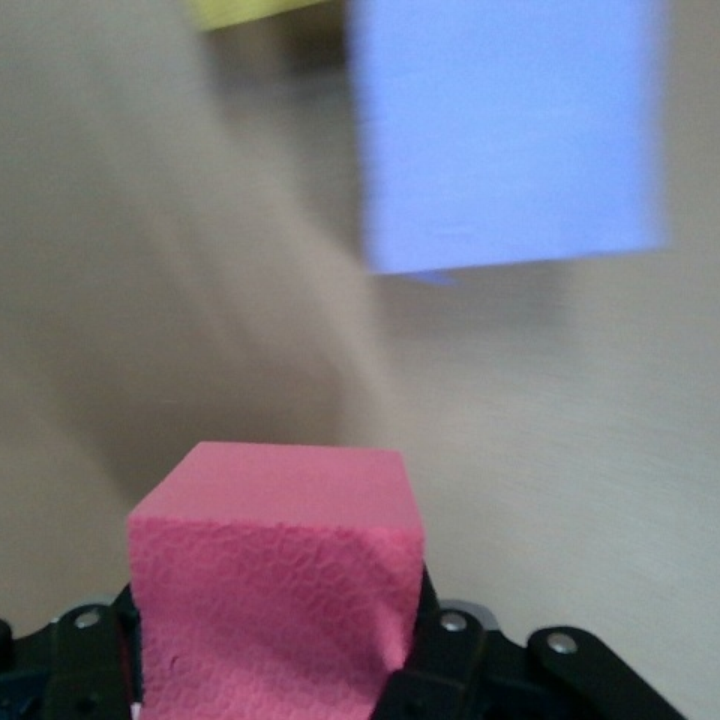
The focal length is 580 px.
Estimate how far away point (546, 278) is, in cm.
18.8
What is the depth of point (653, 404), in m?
0.193
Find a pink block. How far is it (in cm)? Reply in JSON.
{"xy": [279, 554], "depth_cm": 11.4}
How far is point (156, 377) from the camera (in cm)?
19.9
